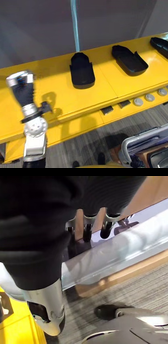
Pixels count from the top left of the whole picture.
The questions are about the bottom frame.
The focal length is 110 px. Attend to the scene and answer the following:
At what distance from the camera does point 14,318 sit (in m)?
0.408

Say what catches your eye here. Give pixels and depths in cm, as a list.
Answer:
- grey bin (119, 251): 12.4 cm

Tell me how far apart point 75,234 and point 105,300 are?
20.07 inches

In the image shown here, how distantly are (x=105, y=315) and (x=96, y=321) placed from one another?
0.184 feet

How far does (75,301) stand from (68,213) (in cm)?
60.7

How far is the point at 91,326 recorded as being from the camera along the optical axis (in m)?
0.546

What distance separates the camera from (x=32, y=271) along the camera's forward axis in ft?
0.173

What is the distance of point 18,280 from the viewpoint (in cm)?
5.5

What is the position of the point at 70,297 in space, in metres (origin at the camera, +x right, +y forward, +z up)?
(-0.080, 0.613, -0.222)

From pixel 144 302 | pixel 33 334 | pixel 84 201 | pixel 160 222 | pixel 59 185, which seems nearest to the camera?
pixel 59 185

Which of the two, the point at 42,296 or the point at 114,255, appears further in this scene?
the point at 114,255

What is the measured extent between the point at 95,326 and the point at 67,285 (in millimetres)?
523

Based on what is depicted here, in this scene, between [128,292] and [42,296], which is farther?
[128,292]

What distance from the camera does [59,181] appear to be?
44 millimetres

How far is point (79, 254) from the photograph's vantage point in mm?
128

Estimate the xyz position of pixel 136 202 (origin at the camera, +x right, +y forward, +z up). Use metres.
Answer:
(0.072, 0.160, 0.080)

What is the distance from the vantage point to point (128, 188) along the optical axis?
0.066 metres

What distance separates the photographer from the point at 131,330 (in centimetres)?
18.7
